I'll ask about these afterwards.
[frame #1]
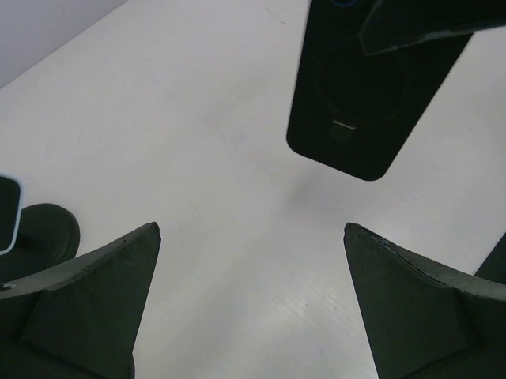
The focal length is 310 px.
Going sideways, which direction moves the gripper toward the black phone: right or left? left
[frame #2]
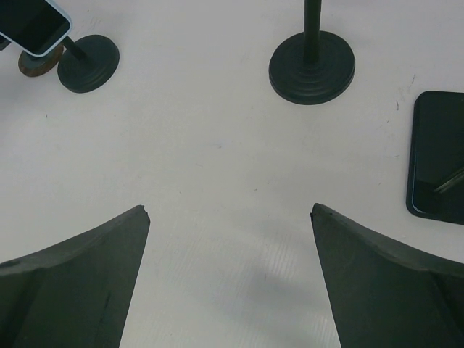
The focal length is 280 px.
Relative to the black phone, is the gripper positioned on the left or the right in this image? left
